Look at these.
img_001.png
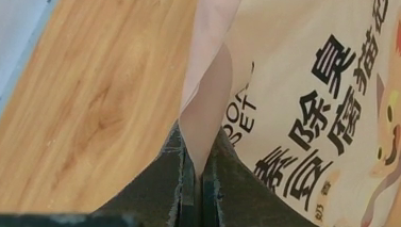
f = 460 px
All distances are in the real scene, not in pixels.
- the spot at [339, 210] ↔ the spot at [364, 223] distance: 3.8 cm.
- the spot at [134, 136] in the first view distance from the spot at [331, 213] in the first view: 28.7 cm.
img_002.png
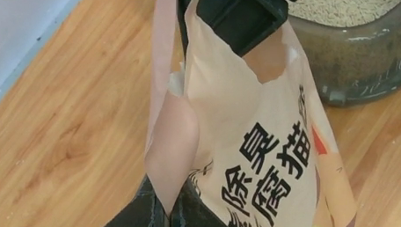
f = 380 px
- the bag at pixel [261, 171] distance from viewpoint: 18.2 cm.
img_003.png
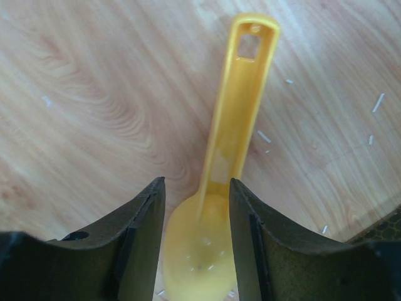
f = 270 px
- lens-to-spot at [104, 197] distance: 19.3 cm.
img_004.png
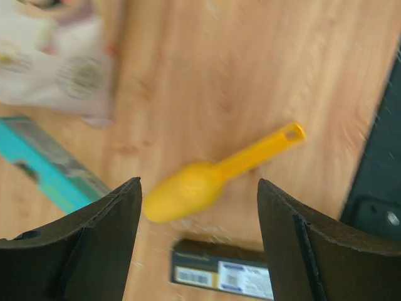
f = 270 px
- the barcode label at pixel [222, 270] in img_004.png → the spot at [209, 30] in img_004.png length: 28.8 cm.
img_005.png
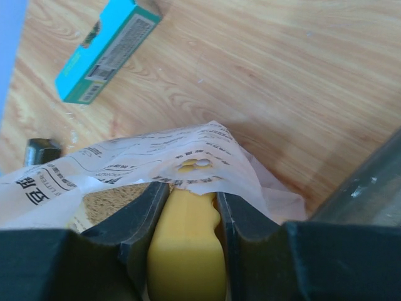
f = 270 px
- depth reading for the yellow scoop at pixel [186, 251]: 7.5 cm.
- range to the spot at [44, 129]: 49.9 cm.
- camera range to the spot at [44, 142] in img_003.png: 17.9 cm.
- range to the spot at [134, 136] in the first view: 47.8 cm.
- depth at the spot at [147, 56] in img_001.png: 49.1 cm.
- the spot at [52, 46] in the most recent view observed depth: 46.8 cm.
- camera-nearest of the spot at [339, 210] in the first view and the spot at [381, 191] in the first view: The spot at [339, 210] in the first view.
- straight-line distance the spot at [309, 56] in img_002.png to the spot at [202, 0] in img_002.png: 15.4 cm.
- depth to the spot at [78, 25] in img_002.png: 53.3 cm.
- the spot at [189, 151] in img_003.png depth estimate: 17.6 cm.
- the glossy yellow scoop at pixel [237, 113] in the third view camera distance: 15.7 cm.
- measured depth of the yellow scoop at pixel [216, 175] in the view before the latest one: 31.9 cm.
